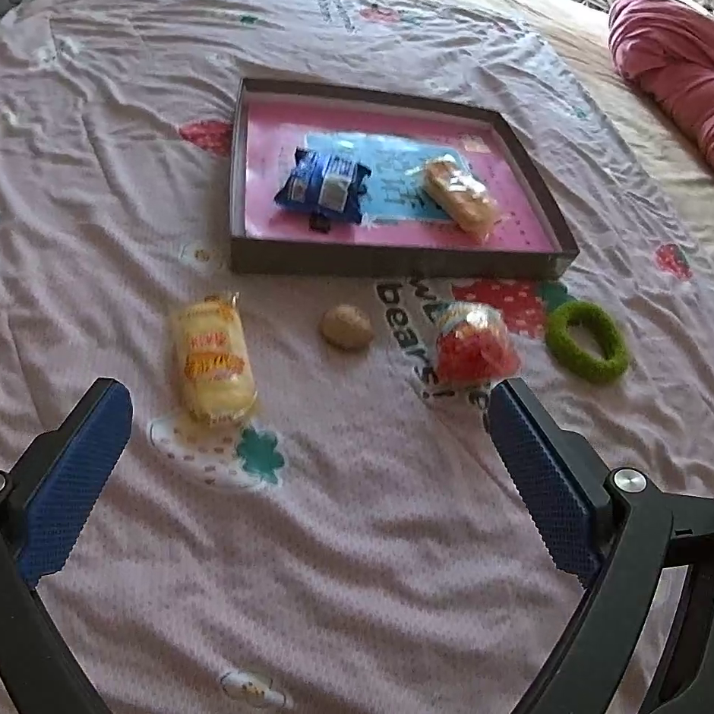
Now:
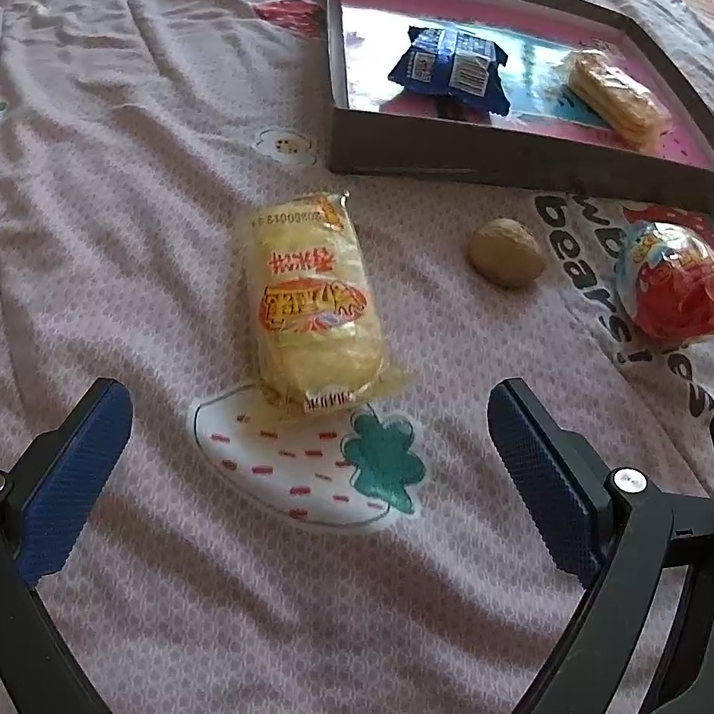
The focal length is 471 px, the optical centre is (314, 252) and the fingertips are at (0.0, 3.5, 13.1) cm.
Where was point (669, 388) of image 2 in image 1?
[464, 415]
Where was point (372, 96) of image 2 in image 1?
[262, 216]
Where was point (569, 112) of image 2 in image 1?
[418, 212]
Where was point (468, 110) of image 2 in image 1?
[332, 221]
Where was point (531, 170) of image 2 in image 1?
[378, 264]
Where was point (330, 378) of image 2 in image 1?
[223, 407]
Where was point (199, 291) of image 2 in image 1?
[148, 357]
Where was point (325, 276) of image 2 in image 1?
[221, 349]
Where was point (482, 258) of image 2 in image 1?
[328, 333]
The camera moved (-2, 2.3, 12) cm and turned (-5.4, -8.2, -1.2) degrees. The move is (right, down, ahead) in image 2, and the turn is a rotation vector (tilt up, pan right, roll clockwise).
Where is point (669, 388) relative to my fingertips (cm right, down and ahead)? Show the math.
In image 1: (464, 415)
Lens distortion: too large to triangulate
Estimated depth ≈ 16.0 cm
Right of the camera ≈ 16.0 cm
Down from the camera ≈ 6.1 cm
Offset = (right, down, depth) - fingertips = (16.0, 6.1, 16.0) - (0.0, 3.5, 13.1) = (16.0, 2.6, 2.9) cm
If I closed now, would that point be between the fingertips? no
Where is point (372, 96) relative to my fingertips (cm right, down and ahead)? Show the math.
In image 1: (262, 216)
Lens distortion: too large to triangulate
Estimated depth ≈ 26.0 cm
Right of the camera ≈ 3.4 cm
Down from the camera ≈ -9.0 cm
Offset = (right, down, depth) - fingertips = (3.4, -9.0, 26.0) - (0.0, 3.5, 13.1) = (3.4, -12.5, 12.9) cm
If I closed now, would that point be between the fingertips? no
